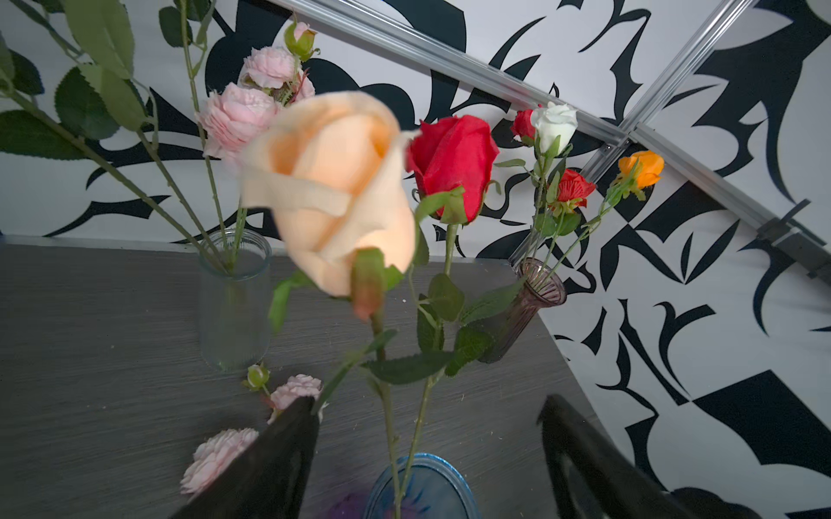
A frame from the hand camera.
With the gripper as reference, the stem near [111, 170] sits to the left.
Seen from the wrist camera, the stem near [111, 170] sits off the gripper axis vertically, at forty-one millimetres up.
